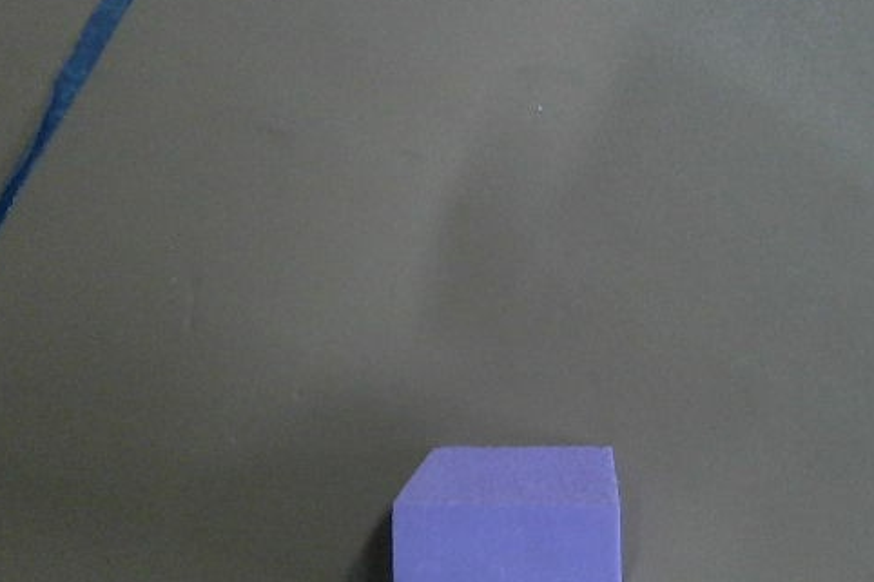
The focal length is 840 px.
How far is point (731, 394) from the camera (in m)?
0.279
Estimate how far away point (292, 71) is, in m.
0.284
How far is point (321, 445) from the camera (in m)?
0.283
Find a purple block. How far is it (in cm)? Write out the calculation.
Position in the image: (506, 530)
Edges: (394, 565), (619, 565)
Size in pixels = 619 - 394 = 225 px
Physical size ≈ 5.7 cm
Distance from the camera = focal length × physical size / size in pixels = 840 × 5.7 / 225 = 21.3 cm
